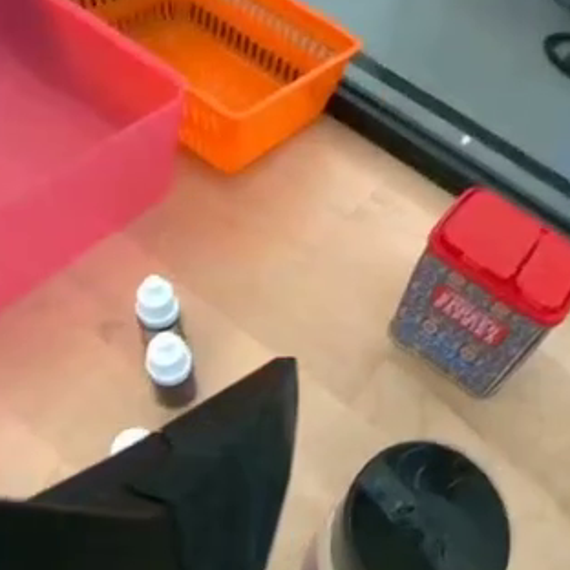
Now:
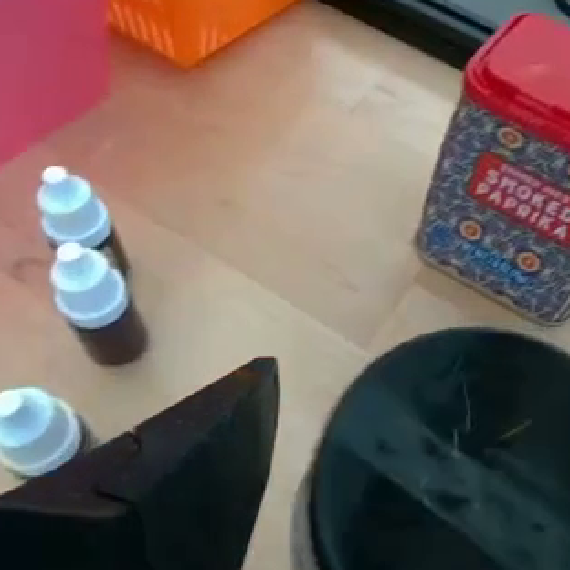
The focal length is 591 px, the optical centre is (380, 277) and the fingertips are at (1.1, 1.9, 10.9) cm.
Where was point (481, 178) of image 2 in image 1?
[437, 297]
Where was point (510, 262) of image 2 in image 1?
[455, 352]
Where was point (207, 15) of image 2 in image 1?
[249, 144]
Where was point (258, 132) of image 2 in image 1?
[280, 231]
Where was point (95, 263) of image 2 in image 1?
[177, 347]
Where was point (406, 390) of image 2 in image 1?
[395, 467]
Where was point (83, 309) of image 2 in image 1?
[164, 374]
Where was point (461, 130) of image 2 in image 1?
[424, 268]
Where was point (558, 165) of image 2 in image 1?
[486, 300]
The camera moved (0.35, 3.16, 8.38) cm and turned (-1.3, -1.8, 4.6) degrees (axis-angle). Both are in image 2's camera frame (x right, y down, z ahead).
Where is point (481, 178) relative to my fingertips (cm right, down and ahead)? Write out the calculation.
Match in image 1: (437, 297)
Lens distortion: small
With the camera's turn undone = (437, 297) rotated by (1.3, 1.8, -4.6) degrees = (457, 278)
Parallax in y = 278 - 178 = 100 px
Pixels from centre = 278 - 277 = 1 px
Depth = (focal length × move down - pixels from centre × move ahead) / parallax = (591 × 3.16 - 1 × 8.38) / 100 = (1867.56 - 8.38) / 100 = 1859.18 / 100 = 18.6 cm
Right of the camera = (x - centre x) × depth / focal length = (481 - 380) × 18.6 / 591 = 3.2 cm
Down from the camera = (y - centre y) × depth / focal length = (178 - 277) × 18.6 / 591 = -3.1 cm
From the fingertips = (right, down, depth) - fingertips = (3.2, -3.1, 18.6) - (1.1, 1.9, 10.9) = (2.1, -5.0, 7.7) cm
If I closed now, would that point be between the fingertips? no
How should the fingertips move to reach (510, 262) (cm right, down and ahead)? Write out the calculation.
Match in image 1: (455, 352)
Lens distortion: small
With the camera's turn undone = (455, 352) rotated by (1.3, 1.8, -4.6) degrees = (479, 332)
Parallax in y = 332 - 262 = 70 px
Pixels from centre = 332 - 277 = 55 px
Depth = (focal length × move down - pixels from centre × move ahead) / parallax = (591 × 3.16 - 55 × 8.38) / 70 = (1867.56 - 460.9) / 70 = 1406.66 / 70 = 20.1 cm
Right of the camera = (x - centre x) × depth / focal length = (510 - 380) × 20.1 / 591 = 4.4 cm
Down from the camera = (y - centre y) × depth / focal length = (262 - 277) × 20.1 / 591 = -0.5 cm
From the fingertips = (right, down, depth) - fingertips = (4.4, -0.5, 20.1) - (1.1, 1.9, 10.9) = (3.3, -2.4, 9.2) cm
If I closed now, would that point be between the fingertips? no
